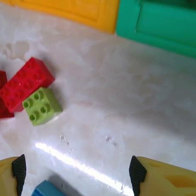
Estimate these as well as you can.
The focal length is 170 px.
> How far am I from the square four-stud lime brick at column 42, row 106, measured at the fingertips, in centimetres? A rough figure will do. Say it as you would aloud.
Nine centimetres
